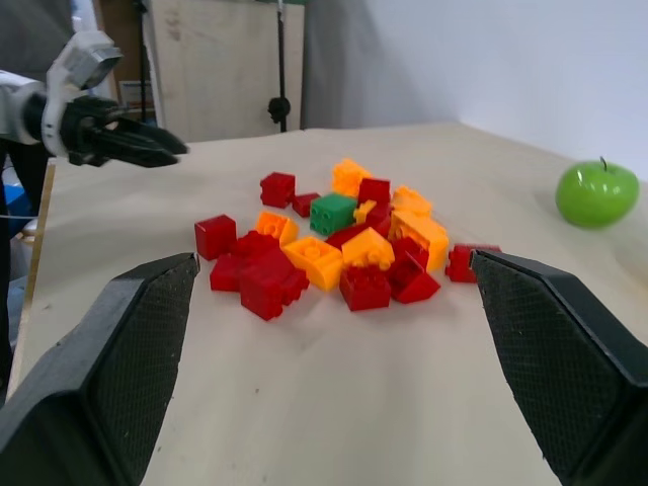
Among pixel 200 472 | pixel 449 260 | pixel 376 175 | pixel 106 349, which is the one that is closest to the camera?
pixel 106 349

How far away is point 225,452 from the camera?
199 mm

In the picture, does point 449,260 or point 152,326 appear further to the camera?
point 449,260

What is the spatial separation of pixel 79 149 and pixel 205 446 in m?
0.302

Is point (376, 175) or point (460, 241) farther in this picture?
point (376, 175)

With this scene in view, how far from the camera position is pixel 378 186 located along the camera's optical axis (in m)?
0.422

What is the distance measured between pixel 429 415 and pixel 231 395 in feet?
0.370

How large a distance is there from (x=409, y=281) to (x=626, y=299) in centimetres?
19.2

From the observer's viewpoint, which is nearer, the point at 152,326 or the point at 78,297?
the point at 152,326

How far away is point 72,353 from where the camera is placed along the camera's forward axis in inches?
2.36

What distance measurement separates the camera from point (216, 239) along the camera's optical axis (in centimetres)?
34.3

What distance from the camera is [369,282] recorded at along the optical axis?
11.93 inches

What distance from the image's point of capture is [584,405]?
0.209ft

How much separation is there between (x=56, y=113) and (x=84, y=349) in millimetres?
383

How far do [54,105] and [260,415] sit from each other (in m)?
0.331

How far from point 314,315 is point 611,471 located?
9.40 inches

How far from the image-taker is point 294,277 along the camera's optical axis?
304 mm

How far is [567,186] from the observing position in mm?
447

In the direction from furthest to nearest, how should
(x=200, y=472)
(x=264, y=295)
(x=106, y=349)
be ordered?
(x=264, y=295), (x=200, y=472), (x=106, y=349)

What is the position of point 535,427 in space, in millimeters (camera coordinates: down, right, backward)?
(36, 43, -77)

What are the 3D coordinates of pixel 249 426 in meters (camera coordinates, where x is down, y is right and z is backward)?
(0.099, -0.036, -0.212)

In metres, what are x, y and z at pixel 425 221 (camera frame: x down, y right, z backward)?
(-0.019, 0.101, -0.371)

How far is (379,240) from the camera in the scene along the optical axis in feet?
1.056
